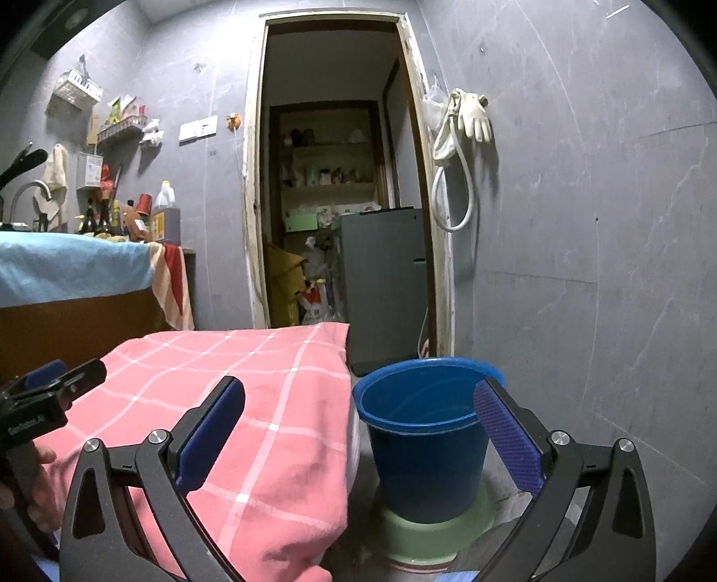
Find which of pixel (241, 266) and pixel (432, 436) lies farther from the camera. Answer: pixel (241, 266)
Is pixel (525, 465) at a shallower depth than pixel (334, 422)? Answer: yep
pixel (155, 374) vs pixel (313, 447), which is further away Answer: pixel (155, 374)
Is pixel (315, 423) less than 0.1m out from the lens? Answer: nope
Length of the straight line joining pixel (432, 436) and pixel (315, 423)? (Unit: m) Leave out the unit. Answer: 0.163
